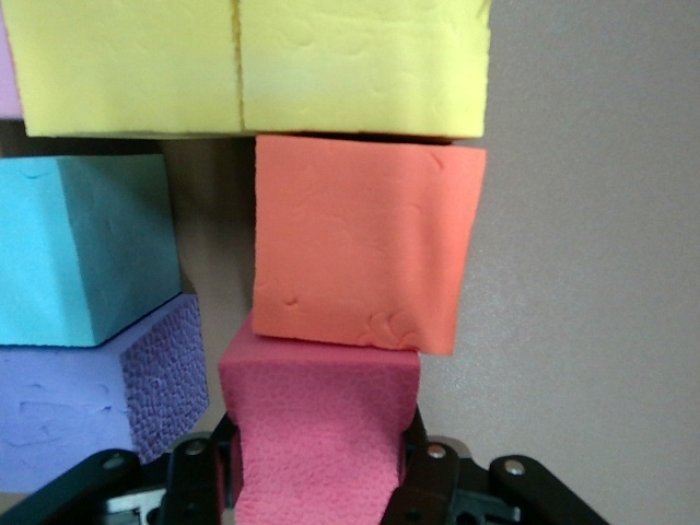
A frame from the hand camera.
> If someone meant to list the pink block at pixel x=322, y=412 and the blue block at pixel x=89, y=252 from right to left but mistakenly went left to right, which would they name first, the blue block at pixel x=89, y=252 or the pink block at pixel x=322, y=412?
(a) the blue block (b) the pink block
a
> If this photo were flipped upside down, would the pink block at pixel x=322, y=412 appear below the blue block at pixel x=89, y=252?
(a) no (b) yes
a
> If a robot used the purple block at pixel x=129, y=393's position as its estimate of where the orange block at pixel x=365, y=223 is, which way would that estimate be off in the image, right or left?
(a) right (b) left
b
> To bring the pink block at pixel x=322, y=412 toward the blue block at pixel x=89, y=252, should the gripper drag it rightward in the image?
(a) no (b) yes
a
